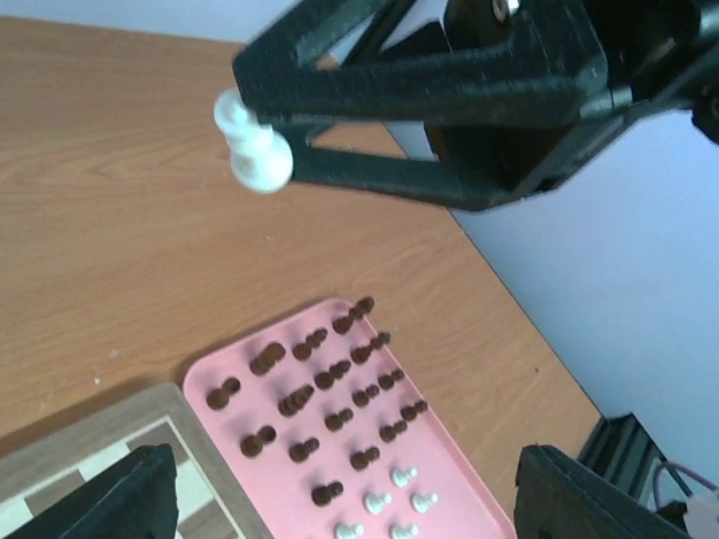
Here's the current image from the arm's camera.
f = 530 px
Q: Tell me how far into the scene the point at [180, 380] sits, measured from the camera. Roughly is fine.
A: 39 cm
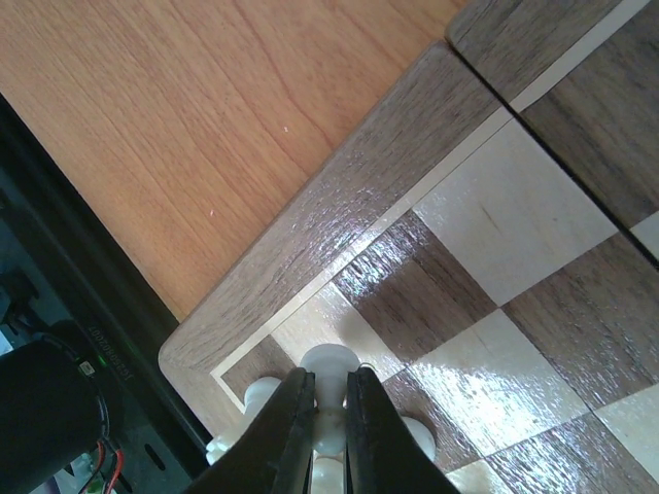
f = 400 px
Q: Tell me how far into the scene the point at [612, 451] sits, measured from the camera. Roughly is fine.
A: 9 cm
